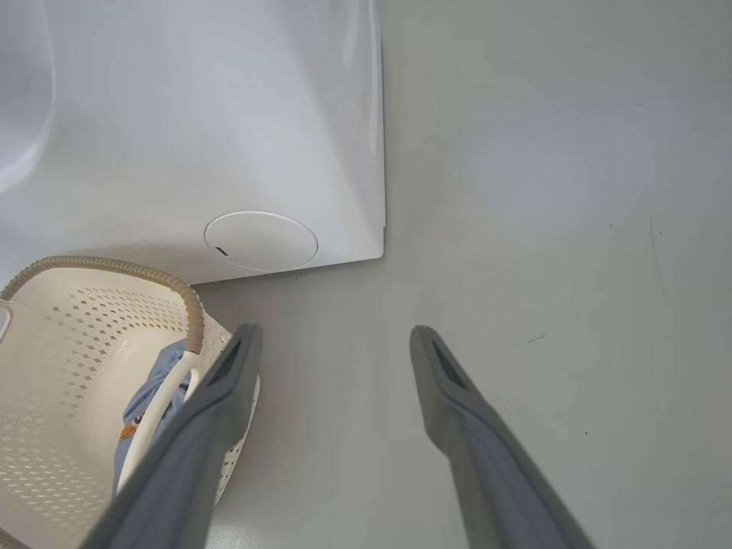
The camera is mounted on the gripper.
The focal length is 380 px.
Input: Which sits in front relative to the camera, pixel (267, 33) or pixel (618, 108)?
Output: pixel (267, 33)
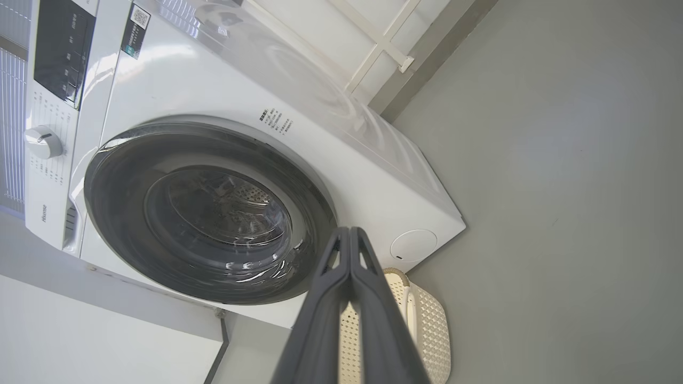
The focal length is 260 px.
Input: Which sits in front relative to the camera, pixel (399, 62) or pixel (161, 258)?
Output: pixel (161, 258)
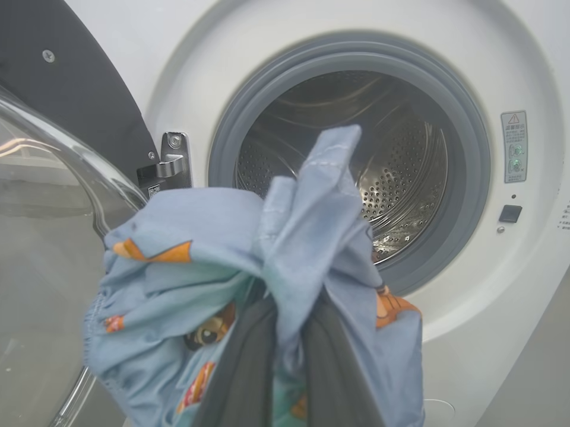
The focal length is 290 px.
Input: Which sits in front relative to the camera, pixel (435, 407) or pixel (95, 50)?
Output: pixel (95, 50)
